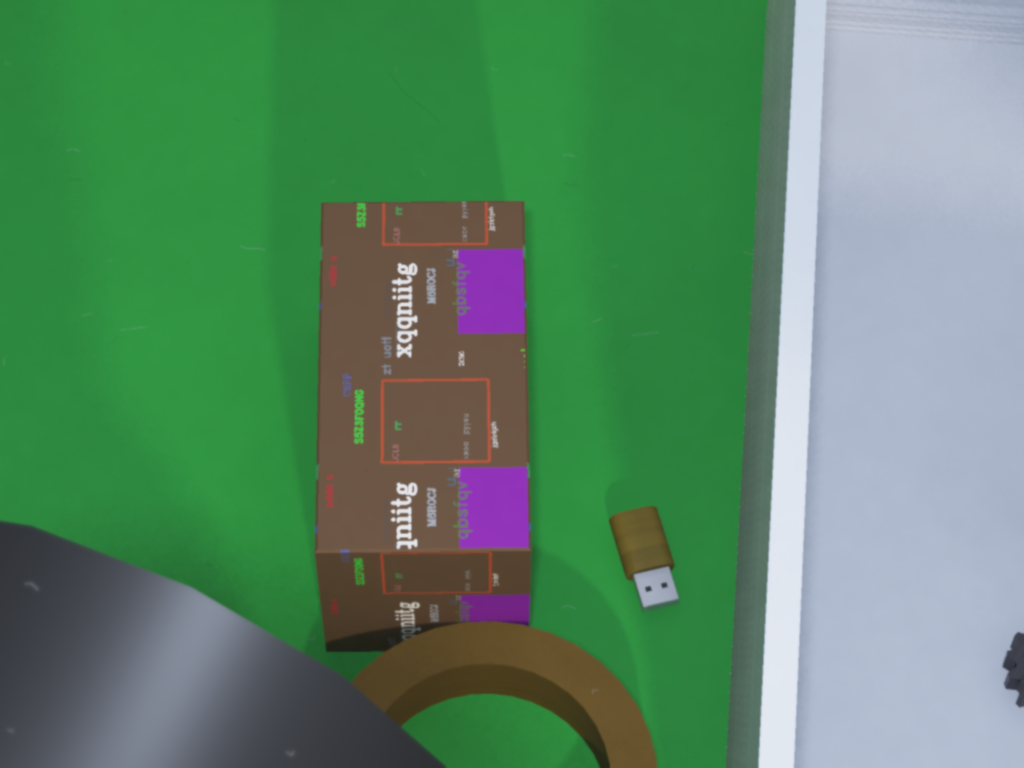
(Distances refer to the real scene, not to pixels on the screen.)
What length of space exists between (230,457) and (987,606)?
25.1 cm

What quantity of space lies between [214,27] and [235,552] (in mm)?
207

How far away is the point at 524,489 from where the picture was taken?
0.91 meters

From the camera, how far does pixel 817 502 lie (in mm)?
987

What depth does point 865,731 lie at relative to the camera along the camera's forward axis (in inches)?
37.35

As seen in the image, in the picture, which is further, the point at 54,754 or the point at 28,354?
the point at 28,354

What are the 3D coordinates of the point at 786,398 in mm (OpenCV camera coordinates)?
(74, 4, 815)

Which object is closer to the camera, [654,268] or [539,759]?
[539,759]

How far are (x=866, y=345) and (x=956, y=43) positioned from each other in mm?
129

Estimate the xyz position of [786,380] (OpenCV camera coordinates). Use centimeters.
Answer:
(7.4, -0.1, 81.8)

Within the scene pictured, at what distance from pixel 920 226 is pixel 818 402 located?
0.08 meters

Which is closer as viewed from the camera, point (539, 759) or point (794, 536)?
point (794, 536)

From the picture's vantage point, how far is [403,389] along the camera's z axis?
0.92 m

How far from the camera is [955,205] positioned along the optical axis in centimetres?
104.2

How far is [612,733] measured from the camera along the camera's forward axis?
925mm

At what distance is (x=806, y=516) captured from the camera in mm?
985

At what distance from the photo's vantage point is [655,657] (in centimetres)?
96.4

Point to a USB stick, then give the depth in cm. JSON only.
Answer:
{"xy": [645, 556], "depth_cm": 97.1}
